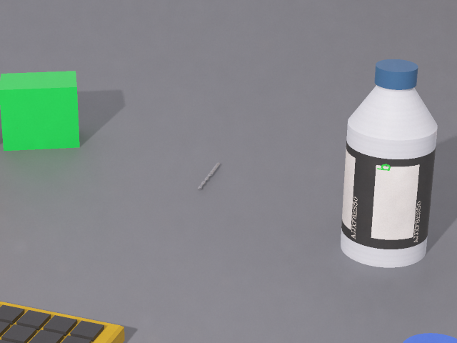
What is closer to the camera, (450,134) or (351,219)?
(351,219)

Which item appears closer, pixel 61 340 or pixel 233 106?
pixel 61 340

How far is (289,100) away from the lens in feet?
3.754

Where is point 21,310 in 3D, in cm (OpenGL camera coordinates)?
(-13.5, -9.0, -71.9)

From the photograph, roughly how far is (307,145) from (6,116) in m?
0.277

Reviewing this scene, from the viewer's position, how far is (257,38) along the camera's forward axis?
1345 millimetres

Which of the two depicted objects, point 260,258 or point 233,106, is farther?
point 233,106

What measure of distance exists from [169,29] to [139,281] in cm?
63.9

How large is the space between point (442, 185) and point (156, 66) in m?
0.415

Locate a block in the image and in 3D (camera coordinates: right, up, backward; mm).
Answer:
(39,111), at (-171, 54, -1001)

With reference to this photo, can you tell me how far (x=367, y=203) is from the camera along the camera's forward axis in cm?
79.9

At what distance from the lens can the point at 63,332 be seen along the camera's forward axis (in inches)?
27.42

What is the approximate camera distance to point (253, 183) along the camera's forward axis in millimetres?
951

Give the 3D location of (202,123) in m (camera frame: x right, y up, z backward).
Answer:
(-0.025, 0.047, -1.081)

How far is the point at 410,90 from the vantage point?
0.785 metres

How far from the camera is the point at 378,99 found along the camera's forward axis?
30.89 inches

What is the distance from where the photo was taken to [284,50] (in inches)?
51.31

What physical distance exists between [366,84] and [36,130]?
1.236 ft
